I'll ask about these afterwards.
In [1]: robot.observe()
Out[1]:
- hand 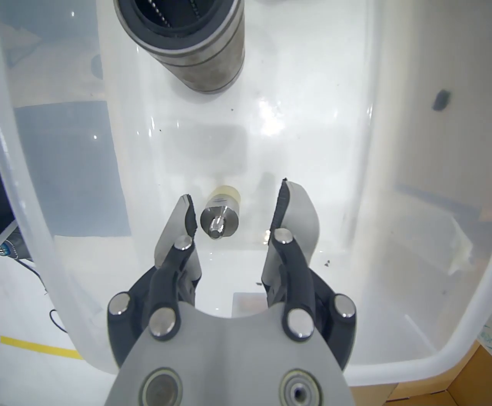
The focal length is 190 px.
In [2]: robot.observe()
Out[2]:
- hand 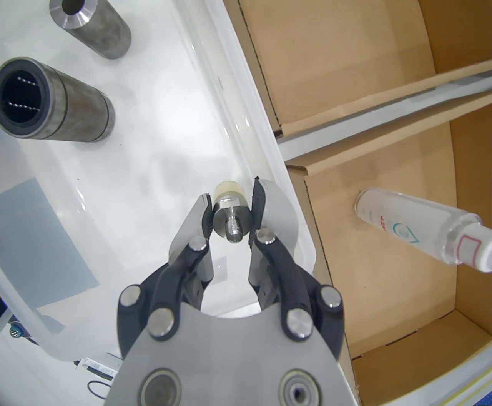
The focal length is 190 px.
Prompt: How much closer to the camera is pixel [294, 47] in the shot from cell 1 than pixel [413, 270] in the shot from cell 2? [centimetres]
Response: 10.2 centimetres

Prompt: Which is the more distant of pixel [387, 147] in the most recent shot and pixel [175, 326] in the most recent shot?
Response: pixel [387, 147] in the most recent shot

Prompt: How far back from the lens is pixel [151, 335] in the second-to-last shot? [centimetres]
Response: ~5.3 centimetres

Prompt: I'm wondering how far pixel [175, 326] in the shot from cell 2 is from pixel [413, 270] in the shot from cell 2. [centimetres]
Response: ~31.0 centimetres

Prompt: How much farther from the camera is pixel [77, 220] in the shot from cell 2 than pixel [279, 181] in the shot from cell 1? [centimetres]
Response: 4.1 centimetres

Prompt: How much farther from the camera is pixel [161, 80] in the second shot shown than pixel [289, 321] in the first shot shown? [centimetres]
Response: 11.5 centimetres

